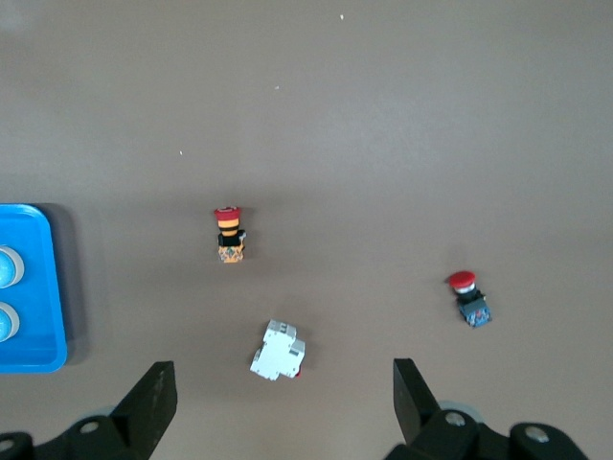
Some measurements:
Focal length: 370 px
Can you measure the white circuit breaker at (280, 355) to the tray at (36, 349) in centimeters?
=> Looks like 39.8 centimeters.
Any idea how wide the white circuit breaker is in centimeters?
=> Best guess: 6.2 centimeters.
